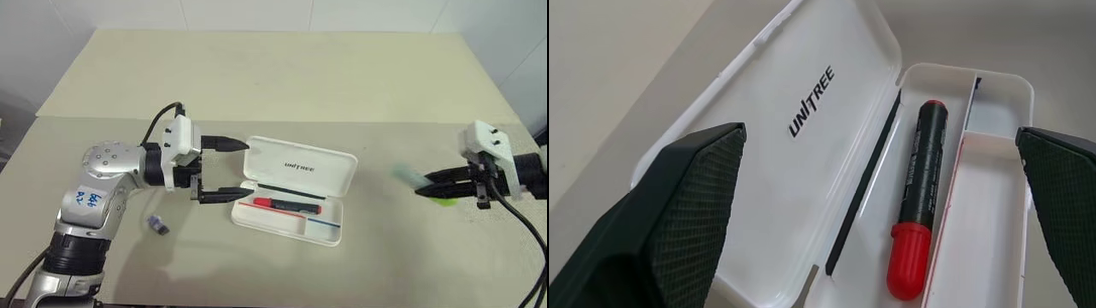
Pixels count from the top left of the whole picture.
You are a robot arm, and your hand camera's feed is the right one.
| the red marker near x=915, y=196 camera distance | 207 mm |
